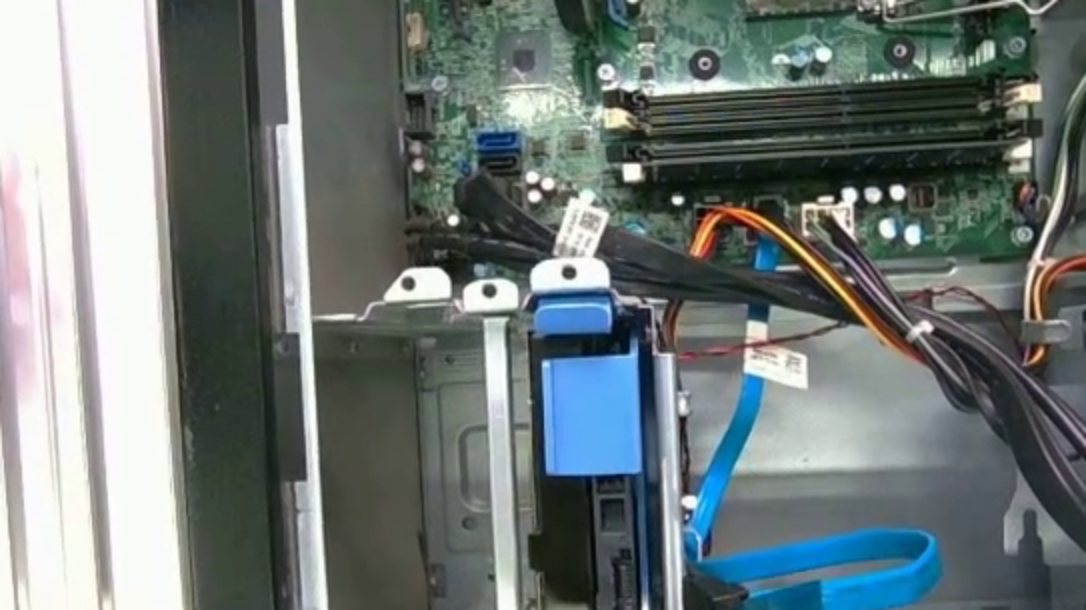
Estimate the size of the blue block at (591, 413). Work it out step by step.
Real span ~ 2.6 cm
Edges: (589, 356), (594, 474)
Span in the image = sqrt((594 - 589)**2 + (474 - 356)**2) = 118 px
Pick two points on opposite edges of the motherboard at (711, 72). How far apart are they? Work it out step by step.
Real span ~ 24.6 cm
Edges: (405, 72), (1031, 72)
Span in the image = 1031 - 405 = 626 px
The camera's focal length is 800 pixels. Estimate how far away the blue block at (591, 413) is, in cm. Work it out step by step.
Distance from the camera = focal length * real span / span in the image = 800 * 2.6 / 118 = 17.6 cm
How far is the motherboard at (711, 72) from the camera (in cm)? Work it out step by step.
Distance from the camera = focal length * real span / span in the image = 800 * 24.6 / 626 = 31.4 cm
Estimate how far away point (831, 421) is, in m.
0.332
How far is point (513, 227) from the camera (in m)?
0.259
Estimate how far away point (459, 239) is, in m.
0.268
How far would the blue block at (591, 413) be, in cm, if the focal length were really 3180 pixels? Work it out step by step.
Distance from the camera = focal length * real span / span in the image = 3180 * 2.6 / 118 = 70.1 cm
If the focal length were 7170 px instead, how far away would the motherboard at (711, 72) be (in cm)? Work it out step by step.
Distance from the camera = focal length * real span / span in the image = 7170 * 24.6 / 626 = 281.8 cm
